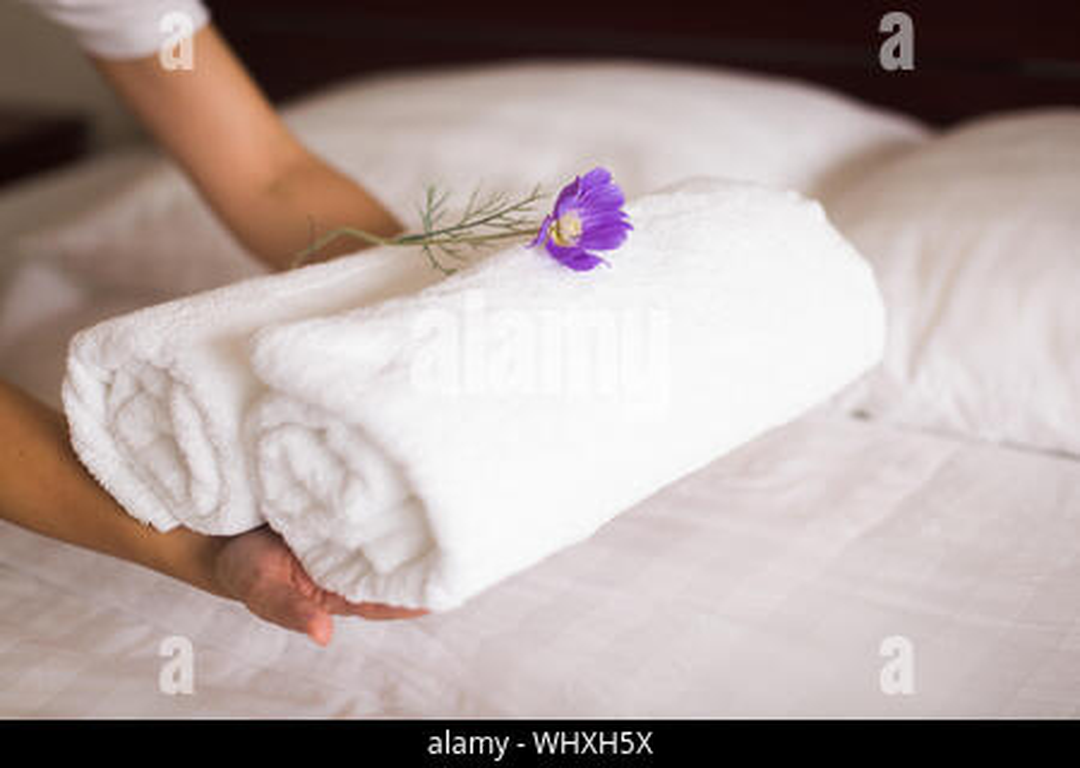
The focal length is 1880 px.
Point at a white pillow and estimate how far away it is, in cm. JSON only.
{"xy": [498, 150], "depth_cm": 132.8}
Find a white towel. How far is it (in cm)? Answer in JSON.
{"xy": [548, 392], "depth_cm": 79.2}
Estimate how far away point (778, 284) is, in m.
0.895
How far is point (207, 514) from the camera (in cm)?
85.0
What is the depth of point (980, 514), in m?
1.014
